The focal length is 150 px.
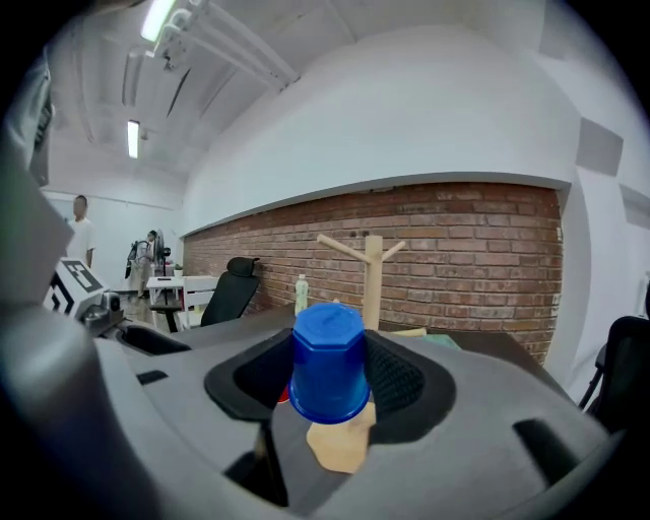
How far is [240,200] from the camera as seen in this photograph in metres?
1.241

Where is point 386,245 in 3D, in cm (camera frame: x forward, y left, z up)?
(73.3, -29.8, 4.8)

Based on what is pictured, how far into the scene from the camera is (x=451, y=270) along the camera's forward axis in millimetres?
571

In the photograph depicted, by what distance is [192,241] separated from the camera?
258.5cm

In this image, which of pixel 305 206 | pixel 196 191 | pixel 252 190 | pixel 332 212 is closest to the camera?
pixel 332 212

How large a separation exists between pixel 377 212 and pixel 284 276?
29.49 inches

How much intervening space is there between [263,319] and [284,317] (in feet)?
0.351

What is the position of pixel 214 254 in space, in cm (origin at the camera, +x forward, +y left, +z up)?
(181.1, 151.6, 0.6)

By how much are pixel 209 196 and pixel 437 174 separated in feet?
8.051

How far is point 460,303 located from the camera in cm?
53.8

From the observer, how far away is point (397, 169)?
586 millimetres

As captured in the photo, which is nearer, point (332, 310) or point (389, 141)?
point (332, 310)

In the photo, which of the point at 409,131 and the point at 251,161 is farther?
the point at 251,161

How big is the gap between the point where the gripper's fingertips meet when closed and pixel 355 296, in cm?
73.2

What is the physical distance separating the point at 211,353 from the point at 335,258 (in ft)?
2.358

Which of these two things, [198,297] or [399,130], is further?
[198,297]

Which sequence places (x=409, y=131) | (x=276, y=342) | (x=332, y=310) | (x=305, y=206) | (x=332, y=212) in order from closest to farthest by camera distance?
1. (x=276, y=342)
2. (x=332, y=310)
3. (x=409, y=131)
4. (x=332, y=212)
5. (x=305, y=206)

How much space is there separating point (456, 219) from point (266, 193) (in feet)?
3.825

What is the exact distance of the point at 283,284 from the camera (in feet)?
3.537

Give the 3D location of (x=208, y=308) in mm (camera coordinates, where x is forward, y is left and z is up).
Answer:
(1030, 959, -435)

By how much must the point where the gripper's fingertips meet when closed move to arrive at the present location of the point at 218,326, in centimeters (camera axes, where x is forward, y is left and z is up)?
(43.7, 45.6, -25.5)

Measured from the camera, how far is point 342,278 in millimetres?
845

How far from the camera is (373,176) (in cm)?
64.3

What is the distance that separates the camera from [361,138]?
0.673 meters

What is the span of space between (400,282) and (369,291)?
0.596 metres

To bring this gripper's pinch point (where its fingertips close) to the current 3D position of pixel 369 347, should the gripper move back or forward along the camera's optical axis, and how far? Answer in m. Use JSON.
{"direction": "back", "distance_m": 0.018}

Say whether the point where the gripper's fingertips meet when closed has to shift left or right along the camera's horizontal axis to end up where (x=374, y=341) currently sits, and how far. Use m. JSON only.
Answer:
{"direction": "right", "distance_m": 0.036}
